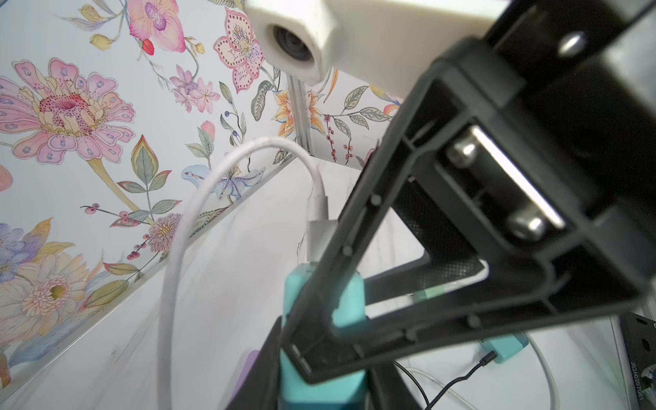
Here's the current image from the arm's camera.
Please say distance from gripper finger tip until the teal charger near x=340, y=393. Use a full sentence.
Measured from the fingertips, the teal charger near x=340, y=393 is 3.0 cm away.

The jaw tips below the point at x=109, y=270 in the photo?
Yes.

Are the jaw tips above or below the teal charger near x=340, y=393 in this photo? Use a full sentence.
The jaw tips appear above the teal charger near x=340, y=393 in the photo.

